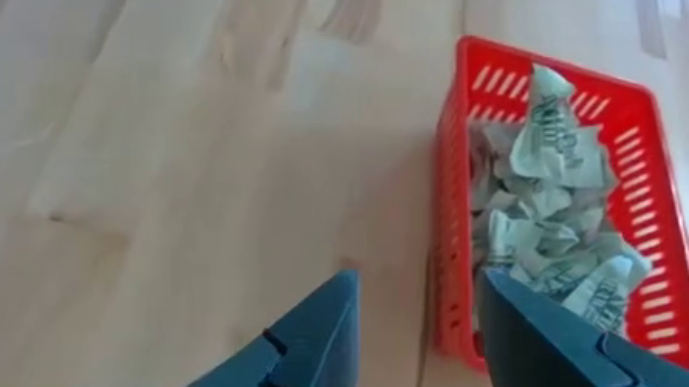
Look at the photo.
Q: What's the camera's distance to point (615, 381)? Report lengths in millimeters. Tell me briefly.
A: In this image, the depth of point (615, 381) is roughly 60 mm.
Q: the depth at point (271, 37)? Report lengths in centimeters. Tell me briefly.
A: The z-distance from the camera to point (271, 37) is 27.8 cm.
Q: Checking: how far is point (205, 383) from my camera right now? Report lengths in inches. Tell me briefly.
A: The depth of point (205, 383) is 2.4 in.
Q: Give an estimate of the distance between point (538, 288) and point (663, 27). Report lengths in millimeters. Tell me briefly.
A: Measured point to point, point (538, 288) and point (663, 27) are 294 mm apart.
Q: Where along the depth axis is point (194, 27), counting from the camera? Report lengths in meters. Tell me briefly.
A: Point (194, 27) sits 0.268 m from the camera.
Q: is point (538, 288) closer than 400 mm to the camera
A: Yes
